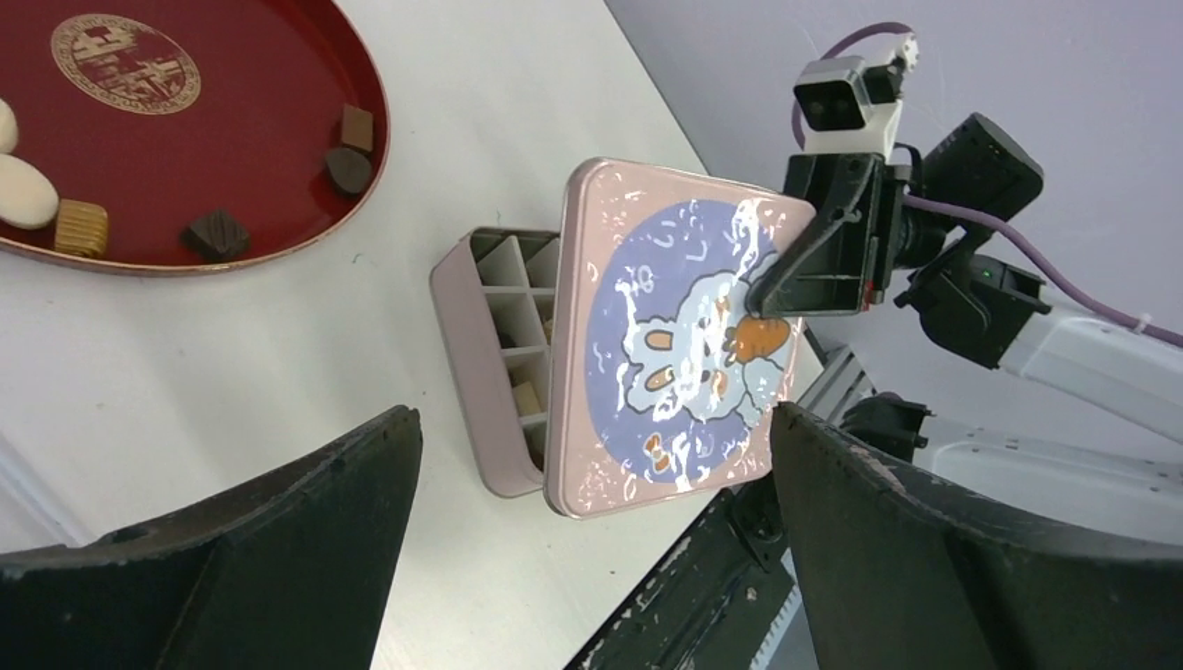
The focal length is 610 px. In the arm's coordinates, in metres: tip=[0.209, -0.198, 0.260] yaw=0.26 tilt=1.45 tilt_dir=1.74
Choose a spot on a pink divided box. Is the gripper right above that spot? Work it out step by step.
Pink divided box: at (622, 376)
Going straight down, the gripper lands at: (308, 563)
Error right in the image ≈ 0.096 m
Error up in the image ≈ 0.082 m
Image right, in the arm's axes = (cos(yaw), sin(yaw)) = (cos(0.26), sin(0.26)) = (0.966, 0.257)
Image up, in the arm's axes = (-sin(yaw), cos(yaw)) = (-0.257, 0.966)
Move = error right × image right + error up × image up = 0.096 × (0.966, 0.257) + 0.082 × (-0.257, 0.966) = (0.072, 0.104) m
Goal = tip + move = (0.209, -0.198) + (0.072, 0.104) = (0.281, -0.094) m
Length of the move = √(0.072² + 0.104²) = 0.126 m
Lined up (within 0.02 m)? 0.126 ≥ 0.02, so no
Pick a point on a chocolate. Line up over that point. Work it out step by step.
Chocolate: at (215, 236)
Going straight down, the gripper lands at: (308, 563)
Error right in the image ≈ -0.094 m
Error up in the image ≈ 0.163 m
Image right, in the arm's axes = (cos(yaw), sin(yaw)) = (cos(0.26), sin(0.26)) = (0.966, 0.257)
Image up, in the arm's axes = (-sin(yaw), cos(yaw)) = (-0.257, 0.966)
Move = error right × image right + error up × image up = -0.094 × (0.966, 0.257) + 0.163 × (-0.257, 0.966) = (-0.133, 0.133) m
Goal = tip + move = (0.209, -0.198) + (-0.133, 0.133) = (0.076, -0.065) m
Length of the move = √((-0.133)² + 0.133²) = 0.188 m
Lined up already (within 0.02 m)? 0.188 ≥ 0.02, so no
